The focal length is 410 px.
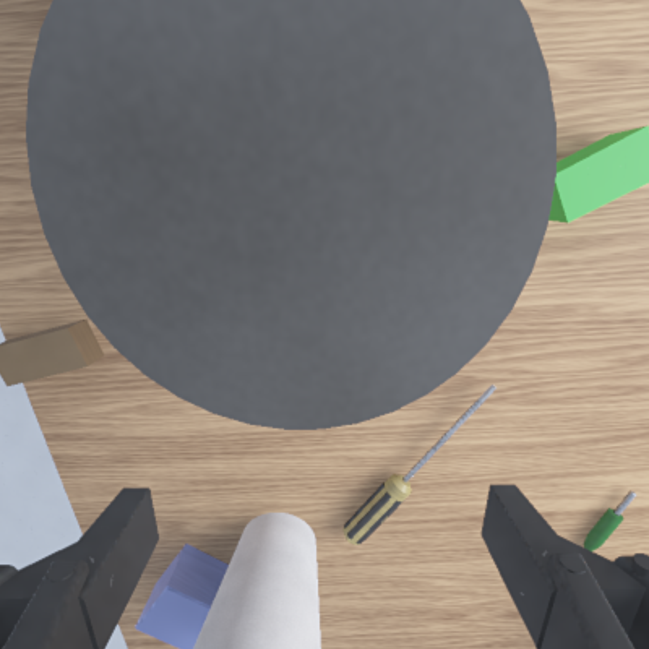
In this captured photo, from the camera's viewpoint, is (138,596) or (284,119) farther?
(138,596)

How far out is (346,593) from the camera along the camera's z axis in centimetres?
28.0

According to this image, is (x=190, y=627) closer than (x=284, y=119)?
No

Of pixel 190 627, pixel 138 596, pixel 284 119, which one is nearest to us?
pixel 284 119

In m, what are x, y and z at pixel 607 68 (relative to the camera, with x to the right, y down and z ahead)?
(0.122, -0.108, 0.186)

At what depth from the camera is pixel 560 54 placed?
185mm

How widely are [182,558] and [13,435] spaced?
1367mm

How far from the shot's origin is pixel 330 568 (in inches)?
10.77

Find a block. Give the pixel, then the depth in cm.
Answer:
[602, 174], 17.4 cm

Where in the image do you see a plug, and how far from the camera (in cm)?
(607, 524), 24.4 cm

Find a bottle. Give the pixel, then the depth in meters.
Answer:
(291,153), 0.024 meters

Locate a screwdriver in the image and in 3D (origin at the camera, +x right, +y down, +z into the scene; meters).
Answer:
(396,489), at (0.043, 0.098, 0.235)

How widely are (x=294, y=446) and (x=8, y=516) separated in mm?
1666

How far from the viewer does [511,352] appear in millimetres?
223

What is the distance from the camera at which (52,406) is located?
0.802 feet

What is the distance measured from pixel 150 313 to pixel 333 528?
0.274 meters

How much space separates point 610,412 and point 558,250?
0.339 feet

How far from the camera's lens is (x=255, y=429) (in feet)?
0.799

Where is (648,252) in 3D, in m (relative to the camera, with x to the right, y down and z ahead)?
(0.161, -0.035, 0.206)

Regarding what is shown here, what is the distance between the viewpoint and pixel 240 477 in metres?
0.254

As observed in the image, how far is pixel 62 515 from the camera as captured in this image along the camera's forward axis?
1.374 m
